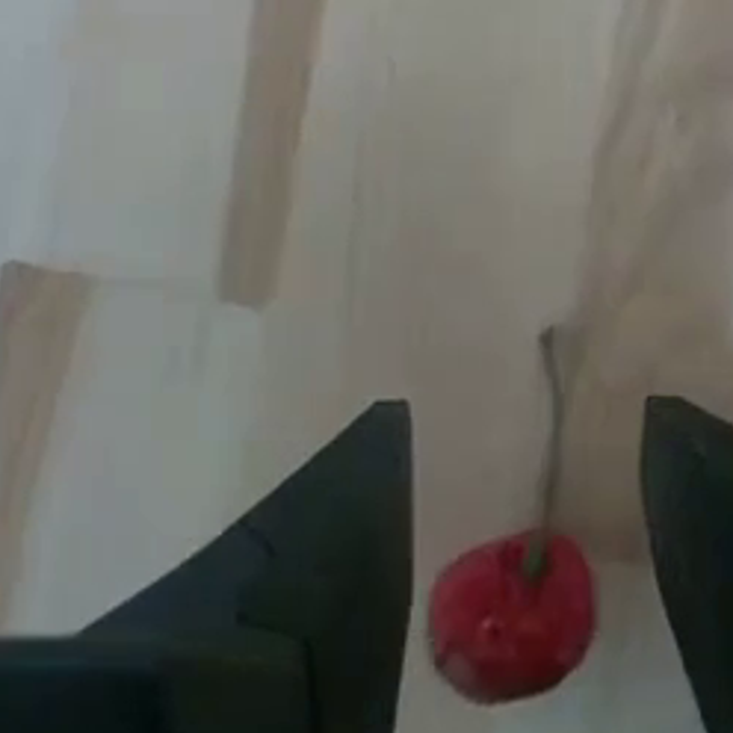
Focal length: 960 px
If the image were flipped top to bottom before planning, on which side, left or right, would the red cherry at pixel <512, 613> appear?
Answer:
right
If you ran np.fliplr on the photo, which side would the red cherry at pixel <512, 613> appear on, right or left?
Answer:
left
